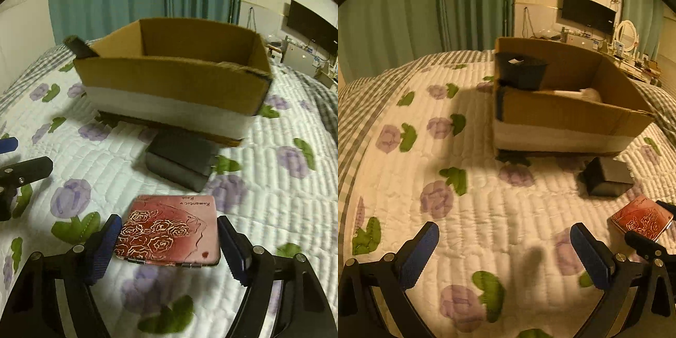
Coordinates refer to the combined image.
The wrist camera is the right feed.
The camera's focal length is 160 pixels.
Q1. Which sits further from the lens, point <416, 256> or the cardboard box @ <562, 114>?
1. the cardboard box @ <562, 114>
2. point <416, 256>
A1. 1.

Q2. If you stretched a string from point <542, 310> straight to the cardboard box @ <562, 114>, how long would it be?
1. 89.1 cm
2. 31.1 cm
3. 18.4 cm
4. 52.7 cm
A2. 3.

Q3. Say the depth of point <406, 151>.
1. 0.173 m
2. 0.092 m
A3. 1.

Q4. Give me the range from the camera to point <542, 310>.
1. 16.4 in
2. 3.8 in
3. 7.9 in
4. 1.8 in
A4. 2.

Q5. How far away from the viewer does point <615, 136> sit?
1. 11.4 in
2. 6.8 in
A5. 2.

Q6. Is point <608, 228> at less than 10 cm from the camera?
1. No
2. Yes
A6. 1.

